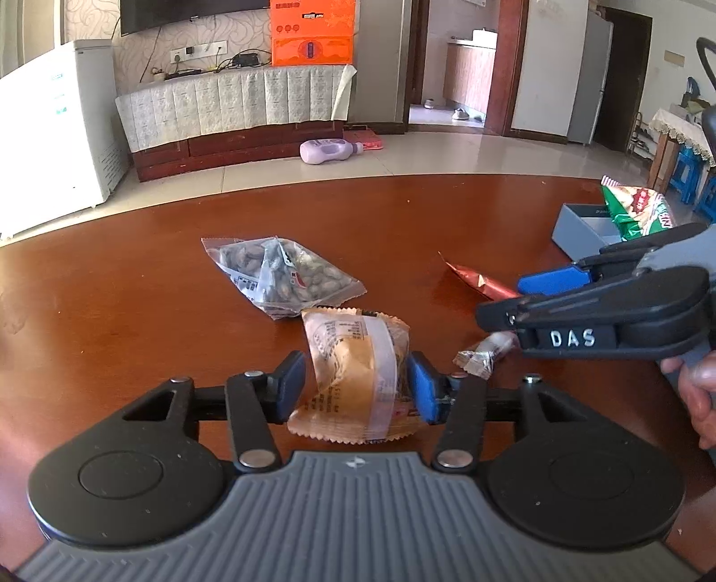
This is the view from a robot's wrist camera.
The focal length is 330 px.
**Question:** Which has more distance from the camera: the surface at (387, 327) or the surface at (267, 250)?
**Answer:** the surface at (267, 250)

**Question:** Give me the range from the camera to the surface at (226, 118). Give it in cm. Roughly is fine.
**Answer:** roughly 145 cm

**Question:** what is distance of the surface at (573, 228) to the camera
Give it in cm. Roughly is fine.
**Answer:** roughly 27 cm

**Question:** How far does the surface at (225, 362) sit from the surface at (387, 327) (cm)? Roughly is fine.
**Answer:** roughly 10 cm

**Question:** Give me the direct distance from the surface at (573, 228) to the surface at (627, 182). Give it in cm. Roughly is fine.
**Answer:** roughly 287 cm

